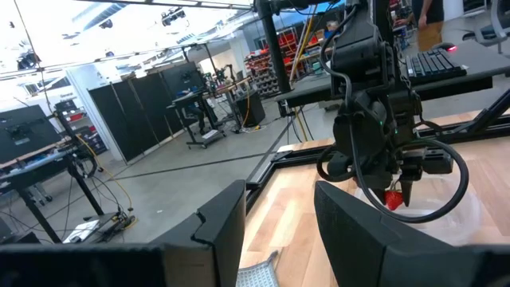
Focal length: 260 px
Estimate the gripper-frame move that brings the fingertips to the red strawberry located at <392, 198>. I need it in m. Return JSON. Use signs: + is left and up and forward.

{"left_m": -0.192, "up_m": -0.150, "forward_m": 0.239}

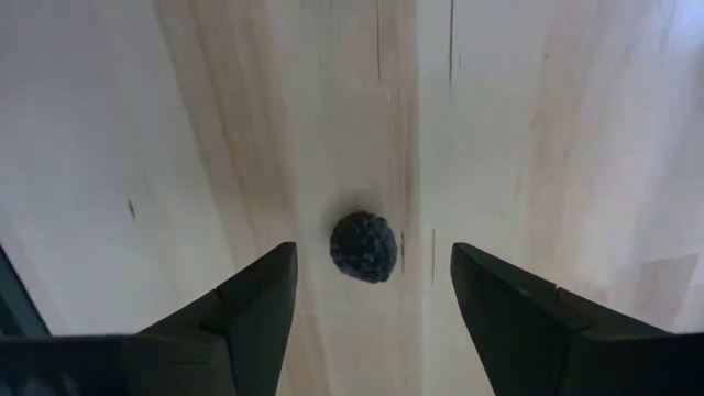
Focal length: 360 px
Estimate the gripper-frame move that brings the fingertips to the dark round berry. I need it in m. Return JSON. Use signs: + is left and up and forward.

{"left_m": 0.006, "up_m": 0.000, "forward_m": 0.006}

